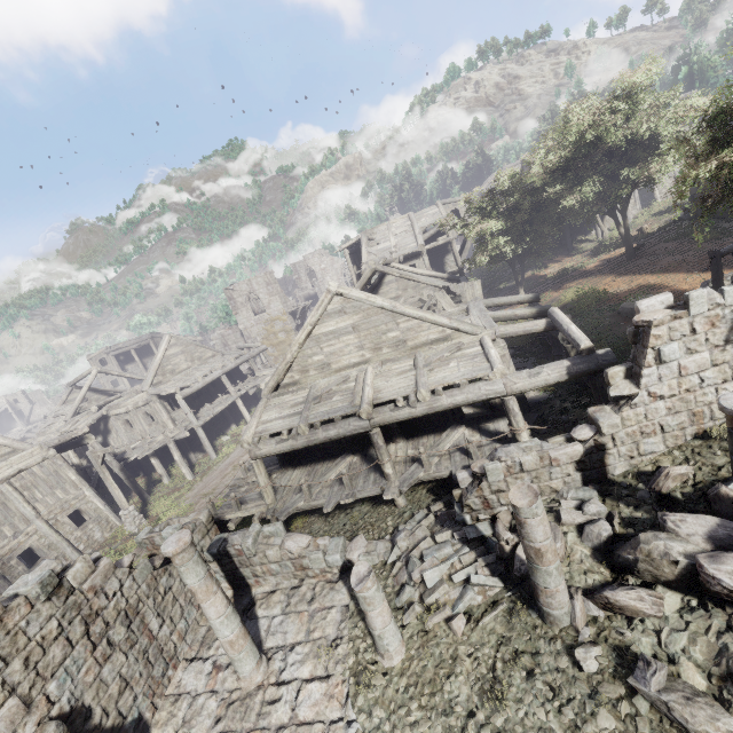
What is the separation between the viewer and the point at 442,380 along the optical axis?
36.5ft

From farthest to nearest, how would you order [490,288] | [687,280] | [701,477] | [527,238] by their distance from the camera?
1. [490,288]
2. [527,238]
3. [687,280]
4. [701,477]

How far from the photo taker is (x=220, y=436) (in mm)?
28734

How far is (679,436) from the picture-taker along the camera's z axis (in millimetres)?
8211

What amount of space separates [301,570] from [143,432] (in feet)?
69.3

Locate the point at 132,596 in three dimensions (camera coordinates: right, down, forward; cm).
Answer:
(-567, 556, 888)

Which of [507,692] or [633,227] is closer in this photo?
[507,692]

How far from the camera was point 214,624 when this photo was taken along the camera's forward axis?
25.9 feet

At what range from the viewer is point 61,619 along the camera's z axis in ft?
24.2

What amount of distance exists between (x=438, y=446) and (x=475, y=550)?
424 cm

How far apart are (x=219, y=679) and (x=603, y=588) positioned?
8.86 metres

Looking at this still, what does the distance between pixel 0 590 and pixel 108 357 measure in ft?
114

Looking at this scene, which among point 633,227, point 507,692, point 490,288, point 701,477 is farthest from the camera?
point 490,288

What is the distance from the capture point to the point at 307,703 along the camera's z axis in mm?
7605

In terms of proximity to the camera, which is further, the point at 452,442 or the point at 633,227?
the point at 633,227

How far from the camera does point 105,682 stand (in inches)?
306

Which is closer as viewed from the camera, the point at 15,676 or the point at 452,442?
the point at 15,676

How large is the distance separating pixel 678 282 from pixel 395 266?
15512mm

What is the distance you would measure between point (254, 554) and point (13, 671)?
515 centimetres

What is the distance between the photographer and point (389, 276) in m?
26.0

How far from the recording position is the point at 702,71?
35.5 m

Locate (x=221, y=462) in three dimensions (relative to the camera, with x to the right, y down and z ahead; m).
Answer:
(-9.36, 6.18, 23.69)

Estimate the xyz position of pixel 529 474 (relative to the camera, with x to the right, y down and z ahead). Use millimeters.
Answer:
(3931, 2607, 8828)
